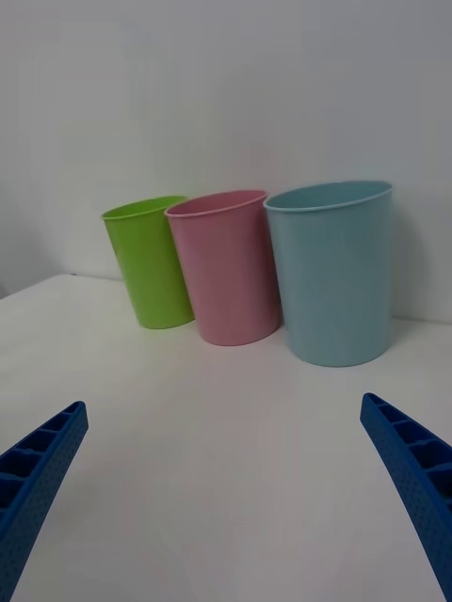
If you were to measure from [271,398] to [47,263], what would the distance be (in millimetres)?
1051

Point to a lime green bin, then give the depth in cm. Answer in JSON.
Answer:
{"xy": [151, 263], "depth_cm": 65.1}

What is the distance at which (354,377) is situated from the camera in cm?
47.8

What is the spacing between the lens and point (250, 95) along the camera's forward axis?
0.570 m

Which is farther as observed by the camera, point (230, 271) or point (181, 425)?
point (230, 271)

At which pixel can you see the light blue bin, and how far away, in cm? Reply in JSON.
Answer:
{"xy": [334, 273], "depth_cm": 44.5}

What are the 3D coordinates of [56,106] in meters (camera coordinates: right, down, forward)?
(-0.387, -0.461, 0.853)

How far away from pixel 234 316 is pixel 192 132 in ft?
1.134

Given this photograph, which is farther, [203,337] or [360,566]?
[203,337]

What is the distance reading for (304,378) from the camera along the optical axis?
1.632 feet

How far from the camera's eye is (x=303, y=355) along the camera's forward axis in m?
0.528

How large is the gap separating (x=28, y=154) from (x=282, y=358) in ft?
3.036

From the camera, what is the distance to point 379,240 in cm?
43.7

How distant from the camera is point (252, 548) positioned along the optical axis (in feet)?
1.003

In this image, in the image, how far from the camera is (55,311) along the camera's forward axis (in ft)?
2.951

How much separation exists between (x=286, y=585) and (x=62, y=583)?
0.187 meters

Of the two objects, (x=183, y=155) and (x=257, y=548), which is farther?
(x=183, y=155)

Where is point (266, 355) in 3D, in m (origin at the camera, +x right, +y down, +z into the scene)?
(0.067, 0.078, 0.564)

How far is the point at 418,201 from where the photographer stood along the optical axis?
49.8 cm

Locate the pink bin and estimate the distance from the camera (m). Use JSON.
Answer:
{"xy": [231, 268], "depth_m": 0.547}
